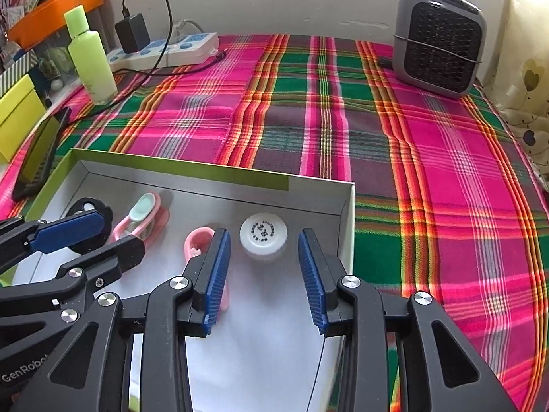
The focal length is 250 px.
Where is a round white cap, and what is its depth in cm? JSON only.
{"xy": [264, 231], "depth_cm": 13.3}
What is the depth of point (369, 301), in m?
0.066
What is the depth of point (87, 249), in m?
0.140
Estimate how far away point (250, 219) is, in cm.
14.0
